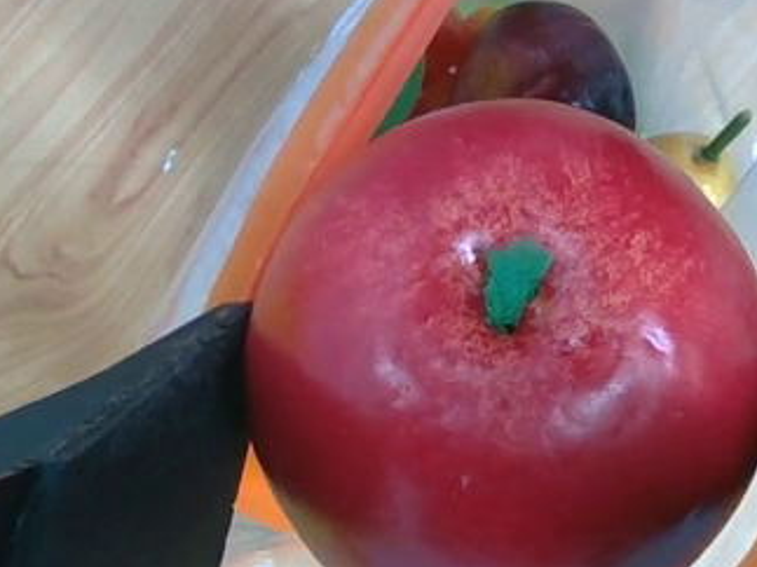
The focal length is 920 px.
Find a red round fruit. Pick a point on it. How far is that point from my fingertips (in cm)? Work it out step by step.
Where the fingertips would meet: pixel (506, 335), depth ≈ 14.9 cm
Red round fruit: pixel (500, 465), depth ≈ 10.4 cm
Ahead = object depth − fingertip depth = 10.4 − 14.9 = -4.5 cm
Right of the fingertips ≈ 0.0 cm
Down from the fingertips ≈ 0.9 cm
Distance = √(ahead² + right² + down²) = √((-4.5)² + 0.0² + 0.9²) = 4.6 cm
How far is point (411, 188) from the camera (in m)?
0.12
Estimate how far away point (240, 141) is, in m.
0.36
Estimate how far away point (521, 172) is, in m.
0.12
